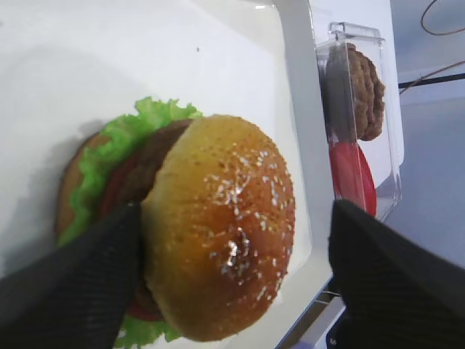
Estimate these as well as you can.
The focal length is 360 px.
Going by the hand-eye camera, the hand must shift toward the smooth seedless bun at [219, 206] up.
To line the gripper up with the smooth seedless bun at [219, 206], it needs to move 0.5 centimetres left.
